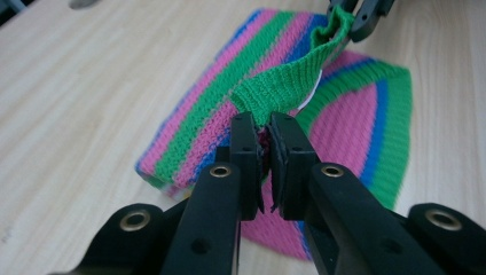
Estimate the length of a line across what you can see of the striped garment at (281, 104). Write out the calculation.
Physical size ≈ 16.0 cm
Opposite edges: (182, 101), (411, 110)
Size in the image = √((411 - 182)² + (110 - 101)²) = 229 px
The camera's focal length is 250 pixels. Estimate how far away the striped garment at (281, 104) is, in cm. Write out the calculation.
Depth = focal length × physical size / size in the image = 250 × 16.0 / 229 = 17.5 cm
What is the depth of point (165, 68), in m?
0.237
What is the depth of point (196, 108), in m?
0.145
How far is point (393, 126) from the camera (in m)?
0.171
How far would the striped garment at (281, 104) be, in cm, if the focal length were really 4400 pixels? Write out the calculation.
Depth = focal length × physical size / size in the image = 4400 × 16.0 / 229 = 307.4 cm
